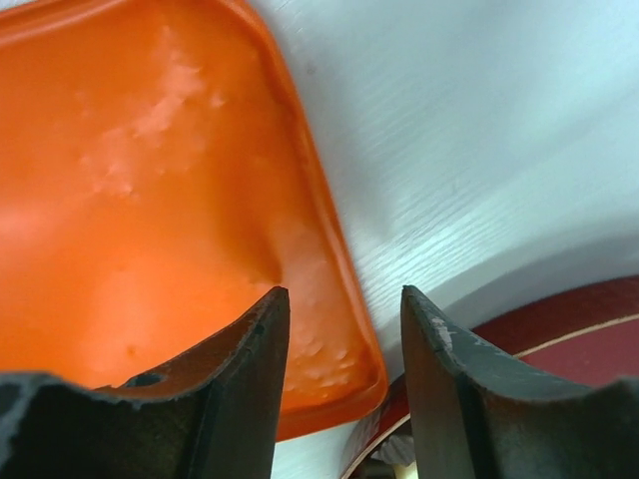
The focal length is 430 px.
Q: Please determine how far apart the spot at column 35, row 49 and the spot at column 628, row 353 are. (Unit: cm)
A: The estimated distance from the spot at column 628, row 353 to the spot at column 35, row 49 is 25.6 cm.
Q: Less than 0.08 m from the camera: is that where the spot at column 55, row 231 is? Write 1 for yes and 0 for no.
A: 0
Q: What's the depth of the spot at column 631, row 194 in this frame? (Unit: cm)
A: Relative to the camera, the spot at column 631, row 194 sits at a depth of 14.8 cm.
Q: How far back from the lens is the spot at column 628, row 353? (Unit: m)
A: The z-distance from the camera to the spot at column 628, row 353 is 0.194 m.
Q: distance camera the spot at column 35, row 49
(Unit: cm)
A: The camera sees the spot at column 35, row 49 at a depth of 11.5 cm.
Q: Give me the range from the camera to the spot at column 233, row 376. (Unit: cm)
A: From the viewpoint of this photo, the spot at column 233, row 376 is 7.6 cm away.
